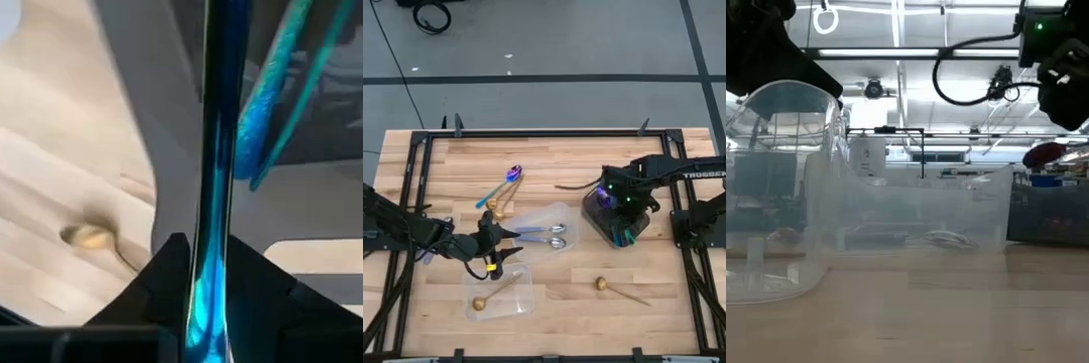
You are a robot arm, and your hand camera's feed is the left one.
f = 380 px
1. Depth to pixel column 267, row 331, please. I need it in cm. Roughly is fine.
7 cm
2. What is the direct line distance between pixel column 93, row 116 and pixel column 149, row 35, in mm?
65 mm
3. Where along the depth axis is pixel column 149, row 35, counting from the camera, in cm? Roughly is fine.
19 cm
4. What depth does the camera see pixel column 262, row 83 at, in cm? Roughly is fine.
17 cm
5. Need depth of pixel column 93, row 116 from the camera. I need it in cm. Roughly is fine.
23 cm
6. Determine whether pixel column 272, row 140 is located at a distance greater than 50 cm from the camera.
no
